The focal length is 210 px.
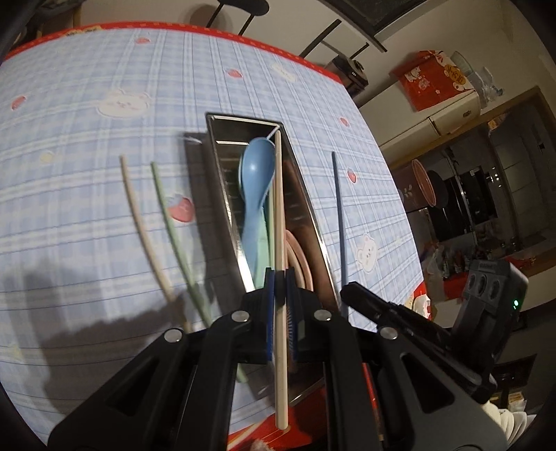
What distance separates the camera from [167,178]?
0.18 metres

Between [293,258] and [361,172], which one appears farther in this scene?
[361,172]

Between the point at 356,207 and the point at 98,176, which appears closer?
the point at 98,176

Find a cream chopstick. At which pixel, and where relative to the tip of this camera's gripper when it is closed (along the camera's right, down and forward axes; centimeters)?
(137, 216), offset (-12.0, -4.0, 2.4)

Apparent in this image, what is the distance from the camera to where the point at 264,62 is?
1.126 feet

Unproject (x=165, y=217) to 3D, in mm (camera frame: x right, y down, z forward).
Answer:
(-100, -5, 171)

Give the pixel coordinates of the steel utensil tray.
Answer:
(222, 167)

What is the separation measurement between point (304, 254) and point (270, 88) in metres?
0.28

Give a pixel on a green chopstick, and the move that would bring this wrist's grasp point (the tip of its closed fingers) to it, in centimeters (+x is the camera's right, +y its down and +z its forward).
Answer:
(170, 222), offset (-9.4, -3.5, 4.1)

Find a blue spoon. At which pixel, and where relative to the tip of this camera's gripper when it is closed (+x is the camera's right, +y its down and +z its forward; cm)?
(255,180), offset (-2.2, -7.6, 7.9)

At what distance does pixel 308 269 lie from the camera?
212 millimetres

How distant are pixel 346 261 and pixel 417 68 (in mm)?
1842

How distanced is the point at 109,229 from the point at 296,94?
38.0 cm

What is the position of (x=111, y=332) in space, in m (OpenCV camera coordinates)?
(-0.132, 0.087, 0.114)

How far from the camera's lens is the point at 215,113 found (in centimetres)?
18.5

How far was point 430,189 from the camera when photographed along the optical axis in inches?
36.98

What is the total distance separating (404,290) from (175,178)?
437mm

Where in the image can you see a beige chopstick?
(279, 208)

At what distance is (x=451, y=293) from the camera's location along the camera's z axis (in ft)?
5.05

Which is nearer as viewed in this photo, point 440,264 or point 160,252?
point 160,252

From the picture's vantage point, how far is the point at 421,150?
1.58 meters

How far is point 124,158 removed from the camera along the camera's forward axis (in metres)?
0.16
